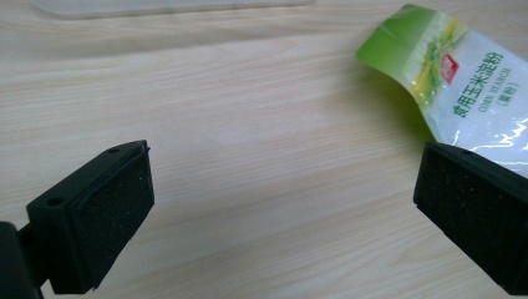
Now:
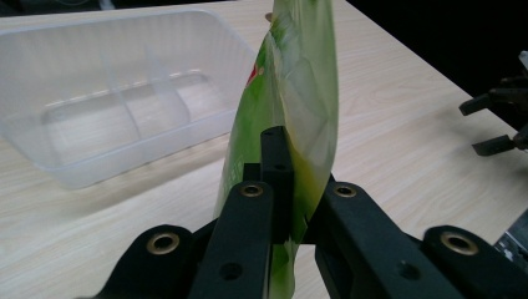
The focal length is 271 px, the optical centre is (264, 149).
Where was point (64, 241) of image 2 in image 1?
[21, 85]
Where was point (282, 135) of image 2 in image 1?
moved
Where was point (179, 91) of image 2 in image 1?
out of view
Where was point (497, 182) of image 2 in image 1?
out of view
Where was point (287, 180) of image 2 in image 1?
moved
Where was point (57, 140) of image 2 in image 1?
out of view
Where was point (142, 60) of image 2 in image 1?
out of view
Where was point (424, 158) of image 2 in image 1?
out of view
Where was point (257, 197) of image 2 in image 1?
on the gripper
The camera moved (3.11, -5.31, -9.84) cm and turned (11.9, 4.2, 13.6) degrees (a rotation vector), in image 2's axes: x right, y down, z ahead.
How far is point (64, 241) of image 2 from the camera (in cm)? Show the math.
In image 1: (21, 85)
Lens distortion: small
Corrected for the turn = (21, 85) rotated by (-11.9, -4.2, -13.6) degrees = (-18, 204)
Disparity in x = -18 − 64 = -82 px
Pixels from centre = -18 − 264 = -282 px
Depth = (focal length × move right − pixels from centre × move ahead) ÷ disparity = (271 × 3.11 − (-282) × (-9.84)) ÷ (-82) = (842.81 − 2774.88) ÷ (-82) = -1932.07 ÷ (-82) = 23.6 cm
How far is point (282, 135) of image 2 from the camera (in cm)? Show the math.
In image 1: it moved, so can't triangulate
Depth ≈ 10.5 cm
